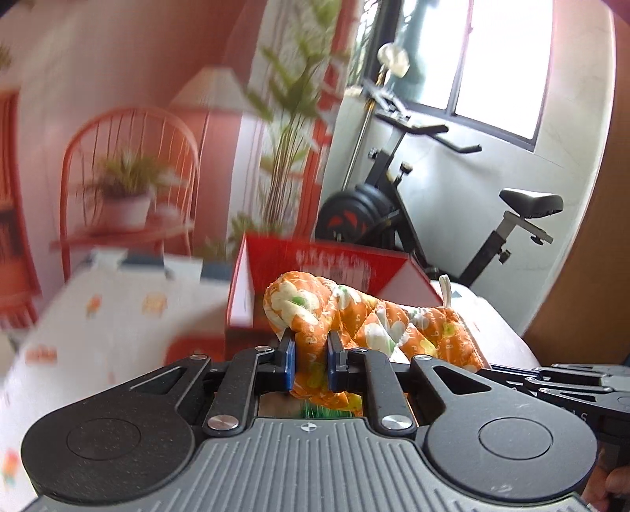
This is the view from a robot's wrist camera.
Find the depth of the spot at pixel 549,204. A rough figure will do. About 66cm.
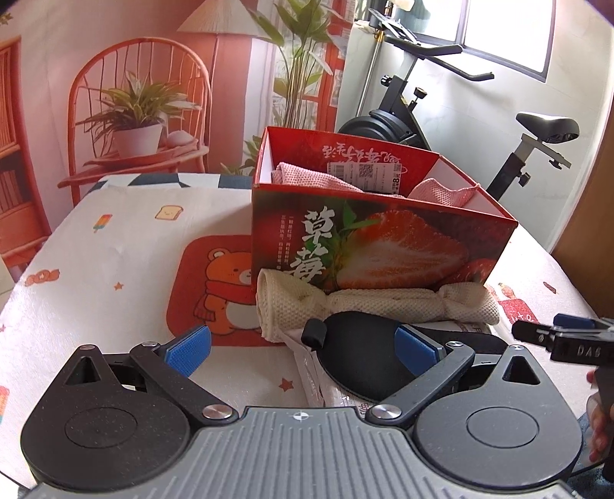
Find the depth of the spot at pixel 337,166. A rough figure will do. About 45cm.
